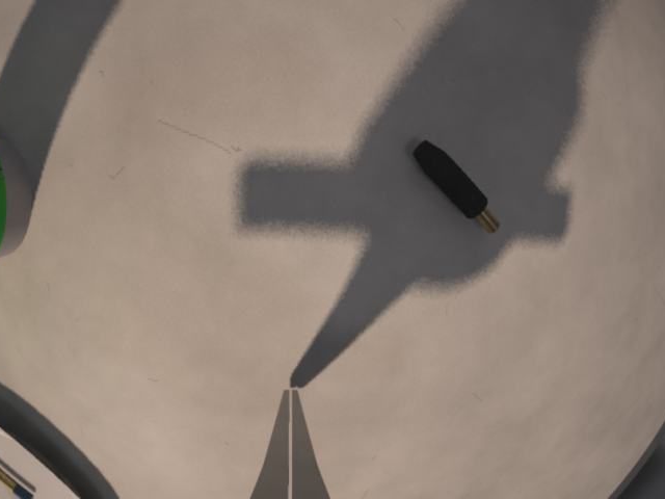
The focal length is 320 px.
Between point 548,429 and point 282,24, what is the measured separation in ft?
0.783

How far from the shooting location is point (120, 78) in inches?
3.37

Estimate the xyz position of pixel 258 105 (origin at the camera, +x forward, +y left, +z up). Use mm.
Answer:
(94, 23, 46)

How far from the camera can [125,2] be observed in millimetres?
78

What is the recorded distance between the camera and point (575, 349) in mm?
131

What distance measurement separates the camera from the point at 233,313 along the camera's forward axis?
10.8 cm

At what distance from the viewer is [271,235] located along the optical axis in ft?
0.340

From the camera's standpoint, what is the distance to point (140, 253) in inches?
3.93

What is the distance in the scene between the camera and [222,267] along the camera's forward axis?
0.104 metres

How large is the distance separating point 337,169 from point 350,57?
3.9cm

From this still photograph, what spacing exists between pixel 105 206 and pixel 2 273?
0.076 m

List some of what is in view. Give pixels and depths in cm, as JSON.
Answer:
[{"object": "plate", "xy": [6, 456], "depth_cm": 11.1}, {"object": "plug", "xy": [455, 184], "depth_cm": 9.6}, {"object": "battery", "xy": [17, 484], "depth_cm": 11.1}]

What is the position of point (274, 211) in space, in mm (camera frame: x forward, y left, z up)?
(102, 18, 12)

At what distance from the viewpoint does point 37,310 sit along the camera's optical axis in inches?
3.89

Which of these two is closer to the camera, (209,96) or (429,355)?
(209,96)

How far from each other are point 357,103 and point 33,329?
0.168 m
